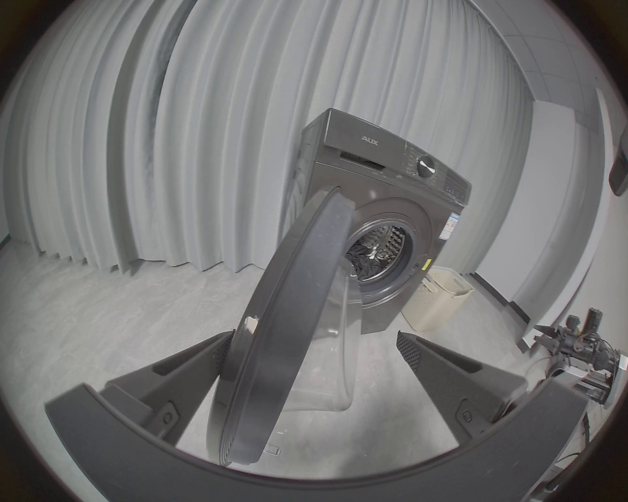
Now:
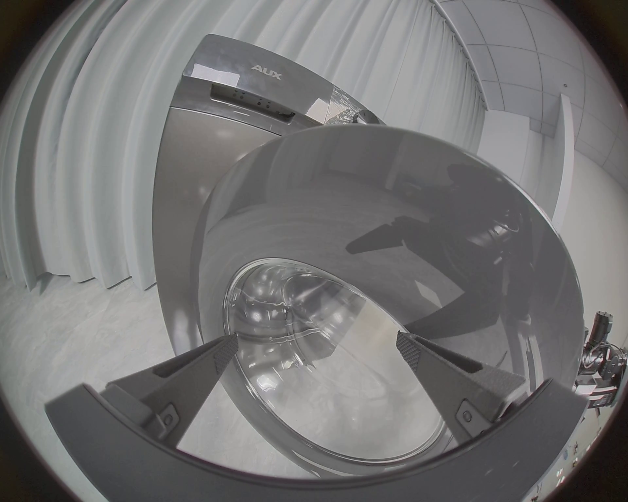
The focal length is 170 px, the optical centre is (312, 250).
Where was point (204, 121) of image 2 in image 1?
[336, 172]
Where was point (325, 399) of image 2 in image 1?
[379, 363]
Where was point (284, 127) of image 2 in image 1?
[378, 174]
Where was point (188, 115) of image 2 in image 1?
[327, 168]
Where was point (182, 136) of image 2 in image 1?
[323, 180]
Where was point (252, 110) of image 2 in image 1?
[361, 165]
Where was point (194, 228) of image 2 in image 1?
hidden
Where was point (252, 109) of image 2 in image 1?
[362, 165]
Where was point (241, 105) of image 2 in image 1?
[356, 162]
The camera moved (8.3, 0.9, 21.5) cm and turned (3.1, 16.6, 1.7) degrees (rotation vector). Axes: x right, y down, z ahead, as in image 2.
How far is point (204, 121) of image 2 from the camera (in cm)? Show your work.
Match in image 1: (336, 172)
Lens distortion: too large to triangulate
Estimated depth ~ 16.7 cm
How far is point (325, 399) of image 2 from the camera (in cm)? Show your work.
Match in image 1: (379, 363)
Lens distortion: too large to triangulate
Estimated depth ~ 52.2 cm
